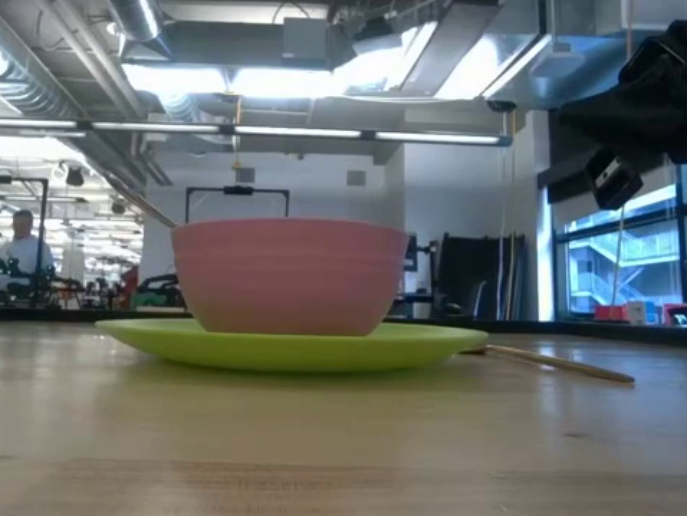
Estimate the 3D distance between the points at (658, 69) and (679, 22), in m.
0.065
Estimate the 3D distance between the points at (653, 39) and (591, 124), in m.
0.107
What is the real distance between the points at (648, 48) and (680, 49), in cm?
2.5
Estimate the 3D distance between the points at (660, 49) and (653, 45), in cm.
0.8
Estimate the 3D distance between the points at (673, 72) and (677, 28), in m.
0.075
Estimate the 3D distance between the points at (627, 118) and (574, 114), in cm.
3.5
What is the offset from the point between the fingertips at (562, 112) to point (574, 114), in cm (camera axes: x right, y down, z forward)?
0.4, 0.4, -0.9
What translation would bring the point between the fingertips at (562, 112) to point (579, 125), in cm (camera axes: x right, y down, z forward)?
1.3, 1.1, -0.2
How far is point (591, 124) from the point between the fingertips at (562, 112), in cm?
2.4
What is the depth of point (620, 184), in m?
0.430
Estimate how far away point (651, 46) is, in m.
0.394
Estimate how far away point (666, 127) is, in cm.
34.4
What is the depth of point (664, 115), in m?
0.338
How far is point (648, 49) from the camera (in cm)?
39.6
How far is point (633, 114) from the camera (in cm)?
34.7
